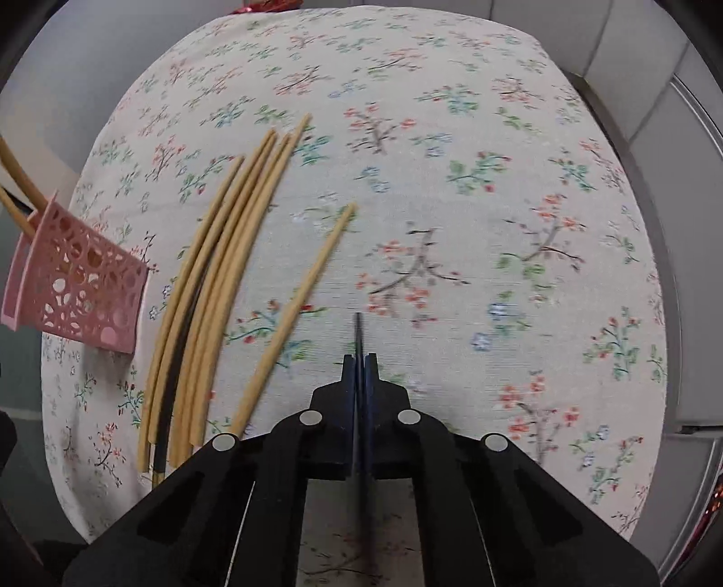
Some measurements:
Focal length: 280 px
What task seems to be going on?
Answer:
Sorting or picking up chopsticks
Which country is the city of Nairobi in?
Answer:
Kenya
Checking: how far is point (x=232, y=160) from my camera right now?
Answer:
~17.6 cm
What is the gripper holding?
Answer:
It seems to be holding a thin dark stick between its fingertips.
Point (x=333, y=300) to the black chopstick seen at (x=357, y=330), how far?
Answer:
~2.0 cm
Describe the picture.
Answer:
A black gripper reaches over a floral cloth where several light wooden sticks and a dark one lie near a pink perforated basket holding more sticks.
